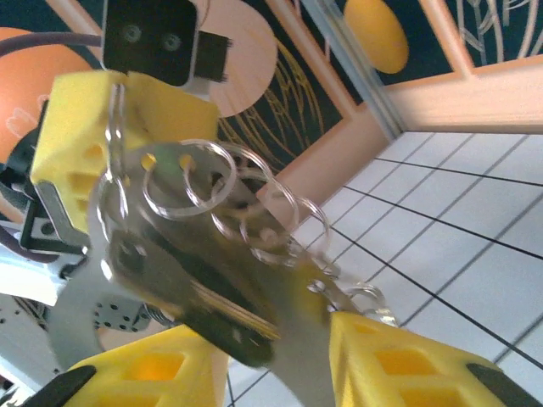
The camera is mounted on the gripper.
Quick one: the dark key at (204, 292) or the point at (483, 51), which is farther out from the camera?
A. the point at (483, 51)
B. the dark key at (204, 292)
A
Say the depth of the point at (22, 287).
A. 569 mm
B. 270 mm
B
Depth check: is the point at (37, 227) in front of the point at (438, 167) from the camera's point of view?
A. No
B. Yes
B
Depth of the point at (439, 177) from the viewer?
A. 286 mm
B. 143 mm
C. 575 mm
C
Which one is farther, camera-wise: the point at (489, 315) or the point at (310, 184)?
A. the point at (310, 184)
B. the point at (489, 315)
A
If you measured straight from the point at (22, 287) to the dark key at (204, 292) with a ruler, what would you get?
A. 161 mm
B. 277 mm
B
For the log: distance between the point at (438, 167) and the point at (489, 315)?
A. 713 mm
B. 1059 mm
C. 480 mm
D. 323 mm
D
